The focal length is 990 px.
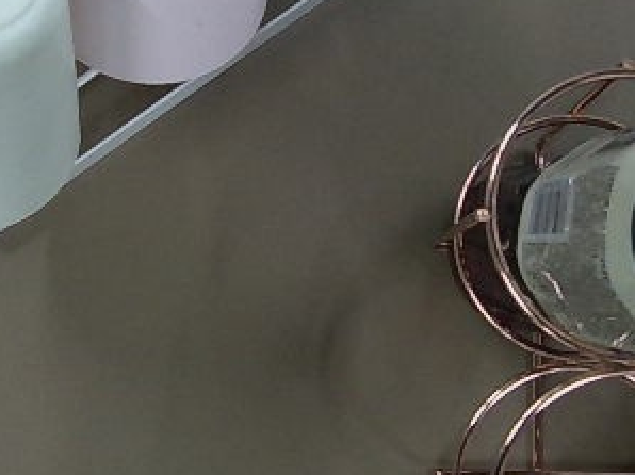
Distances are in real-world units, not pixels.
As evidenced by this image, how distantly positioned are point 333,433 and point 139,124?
0.145 m

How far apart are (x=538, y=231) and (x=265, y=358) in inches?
5.73

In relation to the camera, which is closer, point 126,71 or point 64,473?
point 126,71

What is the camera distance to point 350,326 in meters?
0.393

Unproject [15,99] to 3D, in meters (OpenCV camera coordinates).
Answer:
(-0.081, -0.037, 0.269)

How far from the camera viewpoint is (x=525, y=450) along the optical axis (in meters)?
0.390

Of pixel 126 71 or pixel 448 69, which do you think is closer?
pixel 126 71

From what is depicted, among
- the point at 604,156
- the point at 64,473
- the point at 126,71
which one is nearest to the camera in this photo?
the point at 604,156

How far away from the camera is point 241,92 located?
1.327 ft

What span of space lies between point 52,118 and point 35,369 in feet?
0.446

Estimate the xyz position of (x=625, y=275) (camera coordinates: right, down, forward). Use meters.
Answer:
(0.071, 0.009, 0.229)

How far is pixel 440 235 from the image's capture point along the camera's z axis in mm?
398

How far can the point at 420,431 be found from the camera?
0.389 metres

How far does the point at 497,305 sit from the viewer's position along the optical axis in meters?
0.372

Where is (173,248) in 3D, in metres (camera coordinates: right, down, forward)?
(-0.057, 0.004, 0.396)

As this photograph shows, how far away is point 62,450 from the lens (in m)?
0.385

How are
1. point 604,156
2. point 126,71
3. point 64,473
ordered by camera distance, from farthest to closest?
point 64,473
point 126,71
point 604,156

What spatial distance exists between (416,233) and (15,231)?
6.28 inches

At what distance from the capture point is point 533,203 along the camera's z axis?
0.291 metres

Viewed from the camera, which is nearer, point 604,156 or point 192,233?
point 604,156

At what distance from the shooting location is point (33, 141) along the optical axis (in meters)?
0.289

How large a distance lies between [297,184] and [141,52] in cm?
10.8

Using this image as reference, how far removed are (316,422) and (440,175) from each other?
0.363 feet
